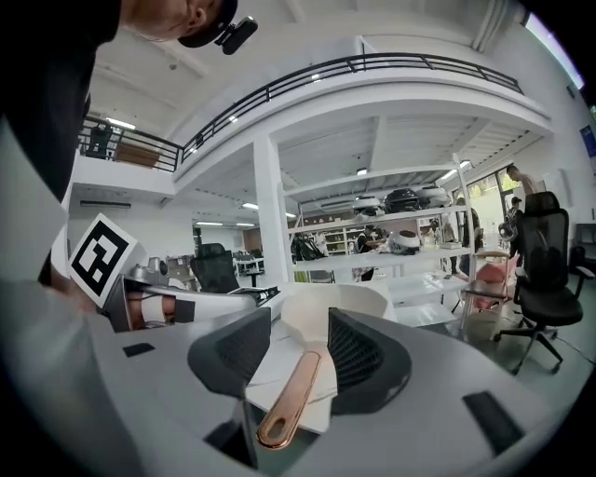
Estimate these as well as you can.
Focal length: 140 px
camera to the spot at pixel column 410, row 212 longer than camera to the spot at pixel column 378, row 304? Answer yes or no. Answer: Yes
How far into the scene is the spot at pixel column 375, row 182, counting from the camera? Answer: 1.34 m
camera to the spot at pixel column 386, row 188 distance pls Answer: 1.56 m
does the spot at pixel column 415, row 283 exceed 0.6 m in distance from the camera
Answer yes or no. Answer: Yes
